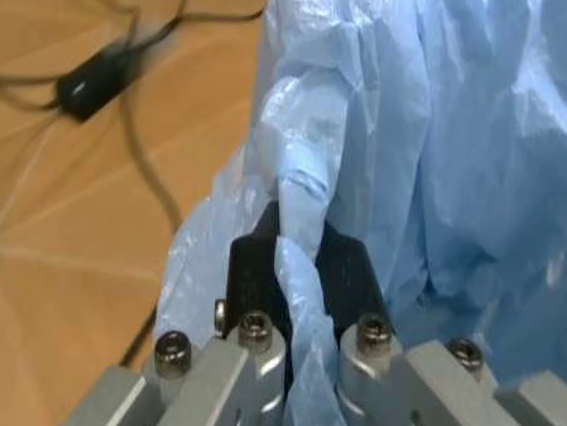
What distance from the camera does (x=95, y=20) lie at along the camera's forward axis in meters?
0.723

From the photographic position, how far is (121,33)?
2.320 ft

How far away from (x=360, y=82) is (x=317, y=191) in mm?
31

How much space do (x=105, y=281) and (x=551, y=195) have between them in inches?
16.42

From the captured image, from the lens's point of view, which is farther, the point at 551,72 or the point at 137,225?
the point at 137,225

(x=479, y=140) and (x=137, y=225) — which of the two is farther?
(x=137, y=225)

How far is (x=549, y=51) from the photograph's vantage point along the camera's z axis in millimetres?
146

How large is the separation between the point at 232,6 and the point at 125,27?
7.89 inches

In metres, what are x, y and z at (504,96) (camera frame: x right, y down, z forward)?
(0.076, -0.030, 0.146)

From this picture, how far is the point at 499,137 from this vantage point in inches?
5.87

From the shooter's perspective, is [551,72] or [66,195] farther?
[66,195]

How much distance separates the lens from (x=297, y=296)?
0.315 feet

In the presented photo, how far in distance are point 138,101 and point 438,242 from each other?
21.38 inches

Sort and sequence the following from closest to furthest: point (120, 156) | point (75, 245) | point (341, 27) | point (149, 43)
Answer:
point (341, 27) → point (75, 245) → point (120, 156) → point (149, 43)

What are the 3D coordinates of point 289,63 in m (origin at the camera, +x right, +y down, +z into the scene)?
(0.002, -0.034, 0.126)

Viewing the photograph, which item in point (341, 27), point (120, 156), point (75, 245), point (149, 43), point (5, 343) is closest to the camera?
point (341, 27)

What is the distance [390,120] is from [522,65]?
0.161ft

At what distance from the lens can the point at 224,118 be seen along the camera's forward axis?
0.606 meters

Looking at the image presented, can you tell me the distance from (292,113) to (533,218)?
0.103 metres

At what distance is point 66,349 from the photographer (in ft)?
1.304

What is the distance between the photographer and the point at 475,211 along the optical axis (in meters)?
0.160

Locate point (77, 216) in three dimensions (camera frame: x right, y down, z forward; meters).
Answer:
(-0.252, 0.004, 0.485)

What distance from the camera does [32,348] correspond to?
1.295 feet
